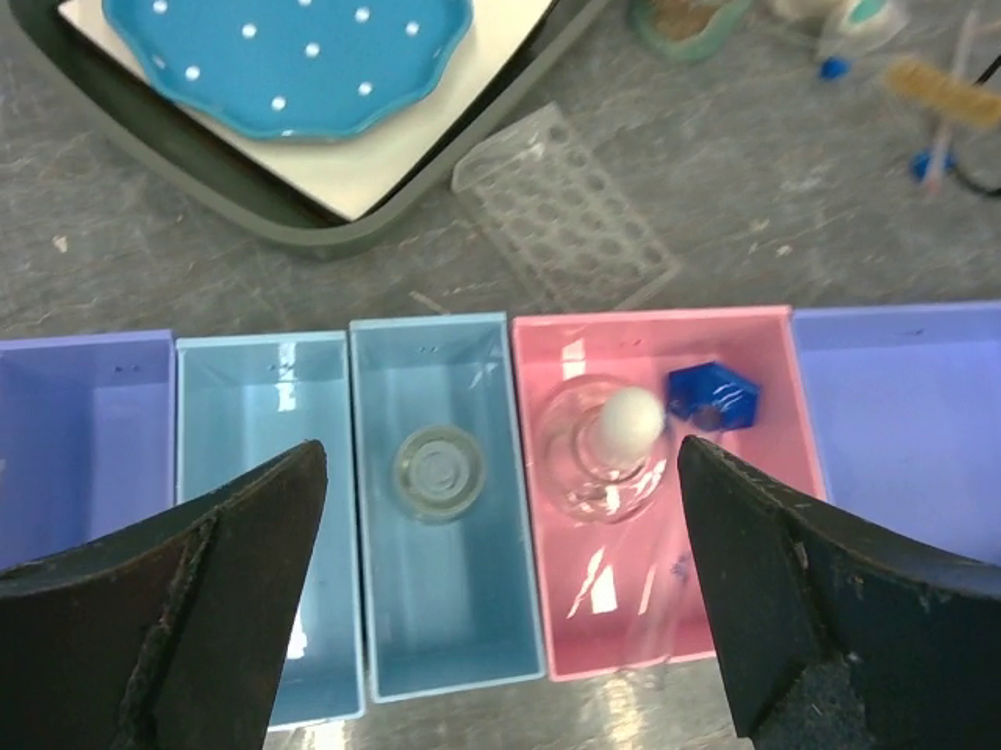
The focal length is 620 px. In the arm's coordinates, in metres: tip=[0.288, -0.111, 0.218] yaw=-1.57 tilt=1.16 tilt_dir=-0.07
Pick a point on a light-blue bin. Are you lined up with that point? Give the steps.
Light-blue bin: pixel (449, 585)
Going straight down, the gripper lands at: (465, 495)
Error right in the picture ≈ -0.001 m
Error up in the picture ≈ -0.040 m
Picture right, in the arm's axes = (cos(yaw), sin(yaw)) = (cos(-1.57), sin(-1.57)) = (0.001, -1.000)
Picture up, in the arm's axes = (-sin(yaw), cos(yaw)) = (1.000, 0.001)
Move = error right * picture right + error up * picture up = -0.001 * (0.001, -1.000) + (-0.040) * (1.000, 0.001) = (-0.040, 0.001) m
Target = tip + move = (0.288, -0.111) + (-0.040, 0.001) = (0.248, -0.110) m
Length of the move = sqrt((-0.040)^2 + 0.001^2) = 0.040 m
Lined up (within 0.02 m)? 0.040 >= 0.02, so no
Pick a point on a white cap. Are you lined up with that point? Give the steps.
White cap: pixel (631, 421)
Going straight down, the gripper lands at: (465, 495)
Error right in the picture ≈ 0.067 m
Error up in the picture ≈ 0.029 m
Picture right, in the arm's axes = (cos(yaw), sin(yaw)) = (cos(-1.57), sin(-1.57)) = (0.001, -1.000)
Picture up, in the arm's axes = (-sin(yaw), cos(yaw)) = (1.000, 0.001)
Move = error right * picture right + error up * picture up = 0.067 * (0.001, -1.000) + 0.029 * (1.000, 0.001) = (0.029, -0.067) m
Target = tip + move = (0.288, -0.111) + (0.029, -0.067) = (0.317, -0.178) m
Length of the move = sqrt(0.029^2 + (-0.067)^2) = 0.073 m
Lined up (within 0.02 m)? 0.073 >= 0.02, so no
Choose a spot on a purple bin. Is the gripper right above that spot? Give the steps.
Purple bin: pixel (85, 399)
Going straight down, the gripper lands at: (465, 495)
Error right in the picture ≈ -0.198 m
Error up in the picture ≈ 0.055 m
Picture right, in the arm's axes = (cos(yaw), sin(yaw)) = (cos(-1.57), sin(-1.57)) = (0.001, -1.000)
Picture up, in the arm's axes = (-sin(yaw), cos(yaw)) = (1.000, 0.001)
Move = error right * picture right + error up * picture up = -0.198 * (0.001, -1.000) + 0.055 * (1.000, 0.001) = (0.055, 0.198) m
Target = tip + move = (0.288, -0.111) + (0.055, 0.198) = (0.343, 0.087) m
Length of the move = sqrt(0.055^2 + 0.198^2) = 0.205 m
Lined up (within 0.02 m)? 0.205 >= 0.02, so no
